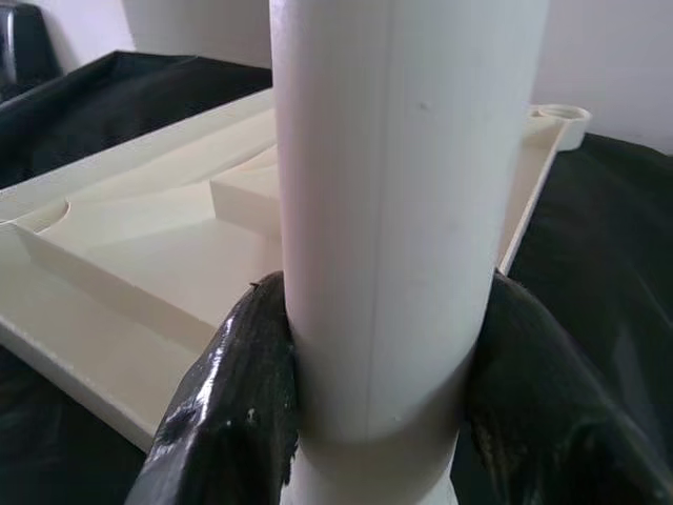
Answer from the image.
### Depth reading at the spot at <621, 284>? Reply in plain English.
Looking through the camera, the spot at <621, 284> is about 305 millimetres away.

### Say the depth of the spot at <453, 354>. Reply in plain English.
The photo places the spot at <453, 354> at a depth of 65 millimetres.

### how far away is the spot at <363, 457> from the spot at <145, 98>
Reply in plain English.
Between the spot at <145, 98> and the spot at <363, 457>, the distance is 582 millimetres.

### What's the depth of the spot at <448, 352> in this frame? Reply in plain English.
The camera is separated from the spot at <448, 352> by 65 millimetres.

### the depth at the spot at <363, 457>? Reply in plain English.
The spot at <363, 457> sits 72 millimetres from the camera.

